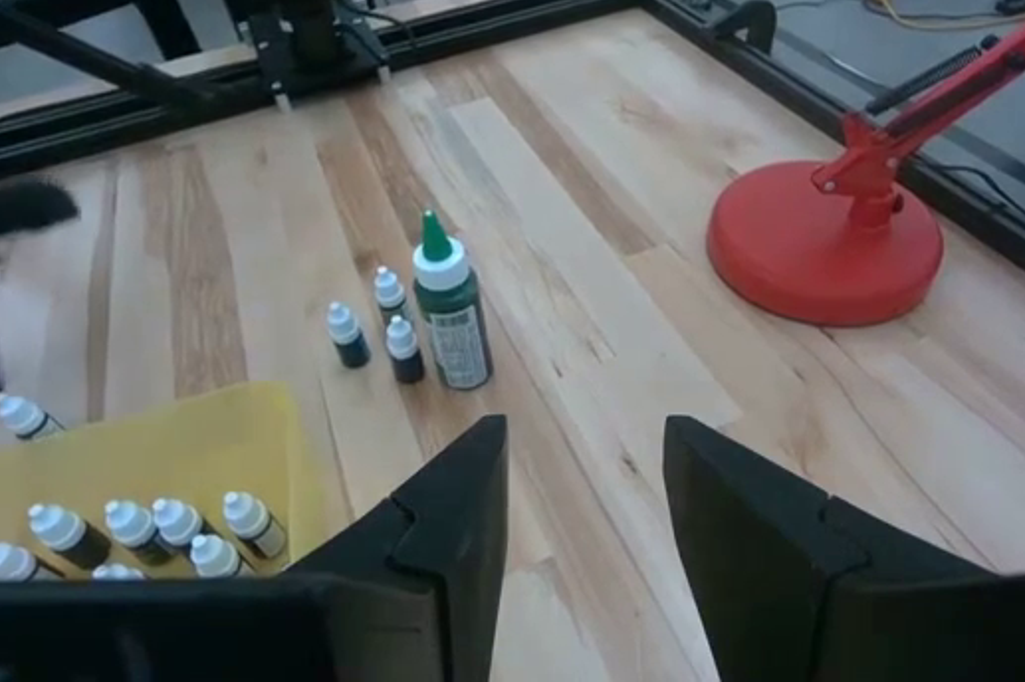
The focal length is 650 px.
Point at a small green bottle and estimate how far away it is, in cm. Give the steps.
Position in the image: (447, 284)
Opposite edges: (419, 305), (477, 295)
Apparent size = sqrt((477 - 419)^2 + (305 - 295)^2) = 59 px
True size: about 3.2 cm
Depth = focal length * true size / apparent size = 650 * 3.2 / 59 = 35.3 cm
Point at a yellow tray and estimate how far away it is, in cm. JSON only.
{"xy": [213, 445], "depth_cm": 33.5}
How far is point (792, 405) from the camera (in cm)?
36.6
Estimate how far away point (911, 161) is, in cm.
48.0
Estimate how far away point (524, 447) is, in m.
0.363
